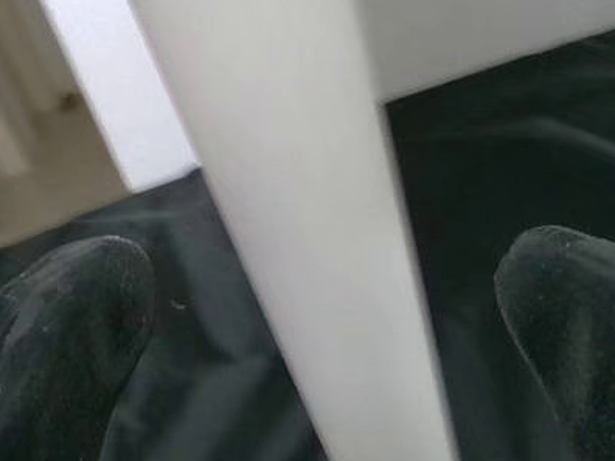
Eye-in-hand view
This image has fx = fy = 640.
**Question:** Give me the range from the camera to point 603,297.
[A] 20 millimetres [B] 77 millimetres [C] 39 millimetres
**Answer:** [B] 77 millimetres

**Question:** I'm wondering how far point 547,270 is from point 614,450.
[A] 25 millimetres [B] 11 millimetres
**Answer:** [A] 25 millimetres

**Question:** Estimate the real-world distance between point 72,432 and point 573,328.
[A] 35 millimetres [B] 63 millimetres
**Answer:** [B] 63 millimetres

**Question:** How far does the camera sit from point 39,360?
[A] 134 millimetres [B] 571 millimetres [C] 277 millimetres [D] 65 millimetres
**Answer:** [D] 65 millimetres

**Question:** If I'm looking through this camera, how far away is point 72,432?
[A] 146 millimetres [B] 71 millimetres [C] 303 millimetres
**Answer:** [B] 71 millimetres

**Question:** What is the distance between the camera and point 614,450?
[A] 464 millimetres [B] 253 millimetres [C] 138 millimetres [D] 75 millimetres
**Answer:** [D] 75 millimetres

